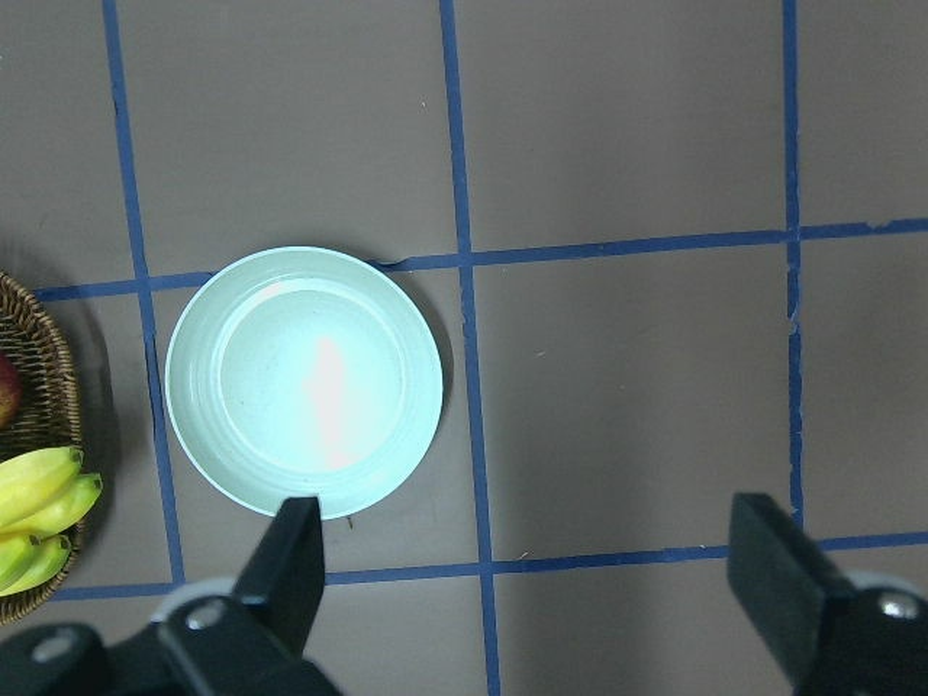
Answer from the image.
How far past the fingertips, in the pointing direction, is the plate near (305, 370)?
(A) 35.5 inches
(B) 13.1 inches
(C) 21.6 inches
(B)
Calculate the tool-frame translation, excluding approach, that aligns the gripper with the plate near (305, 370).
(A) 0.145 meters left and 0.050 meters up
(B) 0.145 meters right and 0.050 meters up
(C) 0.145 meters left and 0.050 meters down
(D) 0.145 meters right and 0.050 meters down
(C)
